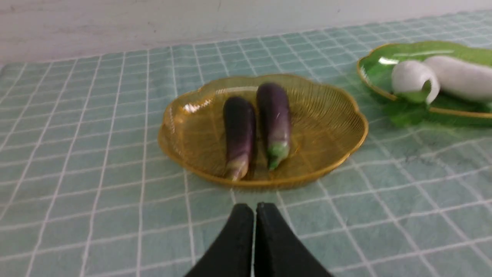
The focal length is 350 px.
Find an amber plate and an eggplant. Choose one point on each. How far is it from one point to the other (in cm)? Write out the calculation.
Amber plate: at (330, 127), depth ~ 45.0 cm
Eggplant: at (240, 117), depth ~ 41.9 cm
Gap across the image ~ 11.7 cm
Depth gap = 45.0 - 41.9 = 3.1 cm
Straight-line distance = sqrt(gap across the image**2 + depth gap**2) = sqrt(11.7**2 + 3.1**2) = 12.1 cm
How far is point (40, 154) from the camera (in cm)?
44.6
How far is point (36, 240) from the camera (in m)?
0.332
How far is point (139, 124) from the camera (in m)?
0.491
